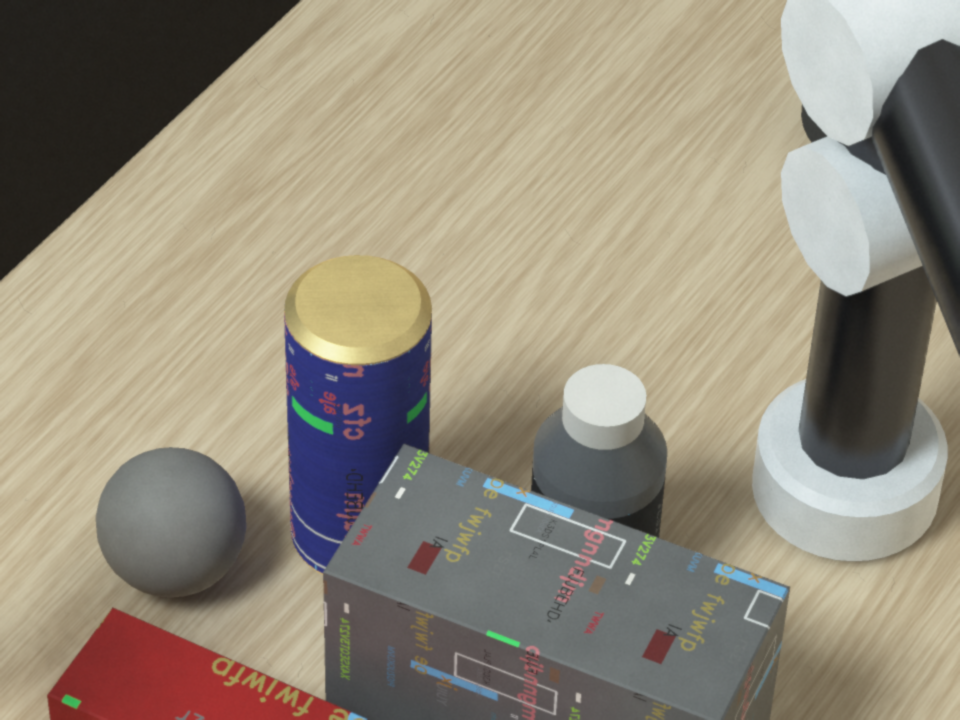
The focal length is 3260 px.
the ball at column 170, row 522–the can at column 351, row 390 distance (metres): 0.094
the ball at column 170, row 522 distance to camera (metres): 1.203
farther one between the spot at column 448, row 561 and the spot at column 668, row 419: spot at column 668, row 419
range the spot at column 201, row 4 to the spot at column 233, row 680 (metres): 0.525
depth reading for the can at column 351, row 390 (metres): 1.162
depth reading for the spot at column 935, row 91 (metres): 1.081
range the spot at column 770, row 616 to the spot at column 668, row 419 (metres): 0.196
